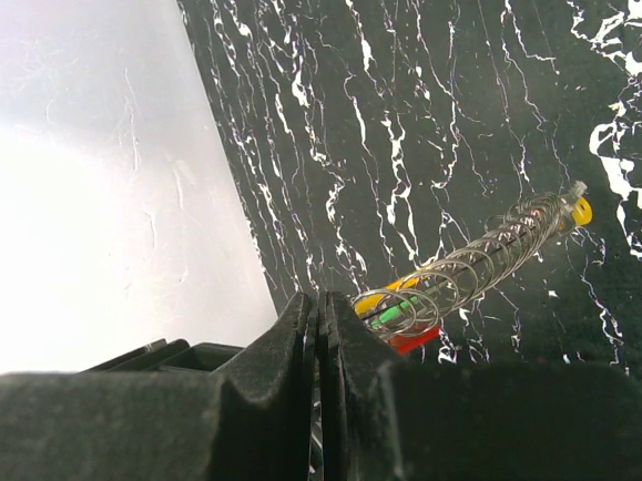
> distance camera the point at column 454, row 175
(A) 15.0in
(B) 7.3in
(A) 15.0in
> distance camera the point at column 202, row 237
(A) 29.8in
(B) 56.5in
(A) 29.8in
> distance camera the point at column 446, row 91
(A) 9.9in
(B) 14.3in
(B) 14.3in
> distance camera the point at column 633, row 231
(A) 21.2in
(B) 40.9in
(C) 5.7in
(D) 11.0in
(D) 11.0in
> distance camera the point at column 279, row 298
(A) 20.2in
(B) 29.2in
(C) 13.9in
(B) 29.2in
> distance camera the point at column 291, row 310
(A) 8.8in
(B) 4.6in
(B) 4.6in
